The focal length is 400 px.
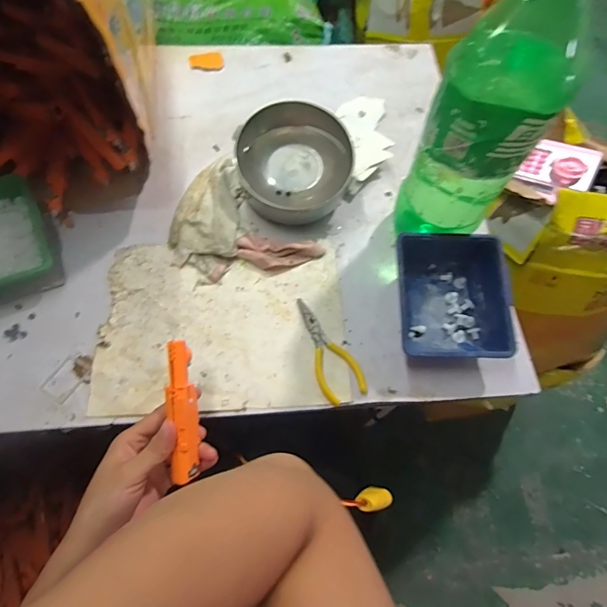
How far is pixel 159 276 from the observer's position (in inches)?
19.08

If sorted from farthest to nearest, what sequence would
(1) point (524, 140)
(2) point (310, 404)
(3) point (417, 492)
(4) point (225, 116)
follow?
(3) point (417, 492) > (4) point (225, 116) > (2) point (310, 404) > (1) point (524, 140)

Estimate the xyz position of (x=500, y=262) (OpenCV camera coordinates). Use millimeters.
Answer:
(217, -45, 442)

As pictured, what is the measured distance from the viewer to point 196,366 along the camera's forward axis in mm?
438

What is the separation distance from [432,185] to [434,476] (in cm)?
85.1

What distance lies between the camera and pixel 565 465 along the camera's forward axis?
102.8 centimetres

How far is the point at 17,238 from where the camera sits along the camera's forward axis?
0.459 meters

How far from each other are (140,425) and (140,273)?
19.7 cm

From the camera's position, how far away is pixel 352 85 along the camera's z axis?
0.638 meters

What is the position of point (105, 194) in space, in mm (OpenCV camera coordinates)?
(-254, -139, 517)

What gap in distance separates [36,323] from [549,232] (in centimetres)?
63.3

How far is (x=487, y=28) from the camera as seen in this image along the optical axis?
0.985ft

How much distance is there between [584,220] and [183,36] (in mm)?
687

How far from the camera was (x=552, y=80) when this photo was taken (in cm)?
29.8

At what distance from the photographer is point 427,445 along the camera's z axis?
40.84 inches

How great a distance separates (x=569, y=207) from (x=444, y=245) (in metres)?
0.181

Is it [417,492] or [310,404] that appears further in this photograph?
[417,492]

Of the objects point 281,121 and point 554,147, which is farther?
point 554,147

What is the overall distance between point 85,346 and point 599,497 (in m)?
1.197

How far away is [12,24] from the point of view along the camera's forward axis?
452 millimetres

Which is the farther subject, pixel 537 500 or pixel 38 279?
pixel 537 500

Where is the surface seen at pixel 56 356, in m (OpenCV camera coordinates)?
(-0.266, 0.057, 0.433)

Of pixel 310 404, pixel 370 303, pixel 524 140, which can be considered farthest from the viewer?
pixel 370 303
